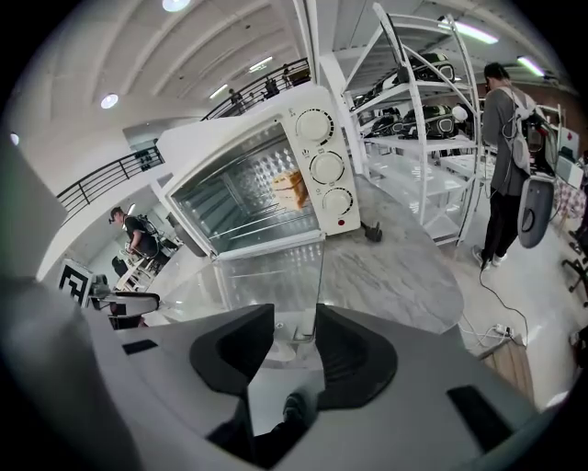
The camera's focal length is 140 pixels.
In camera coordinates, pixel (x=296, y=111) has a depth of 152 mm.
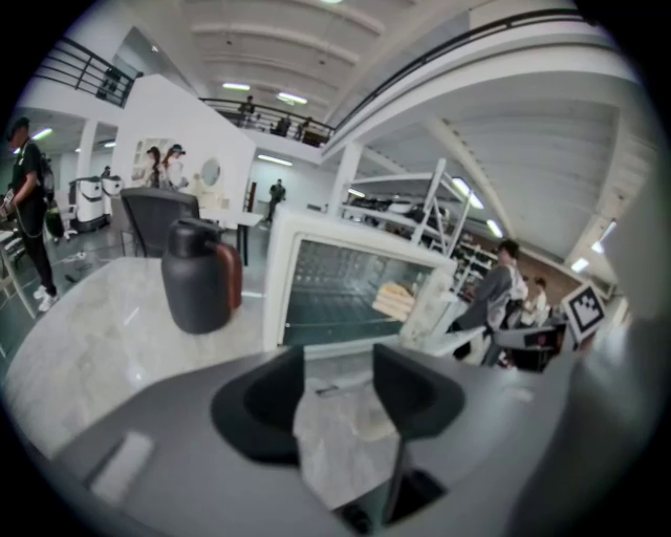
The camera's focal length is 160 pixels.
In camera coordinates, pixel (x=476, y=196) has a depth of 2268 mm.
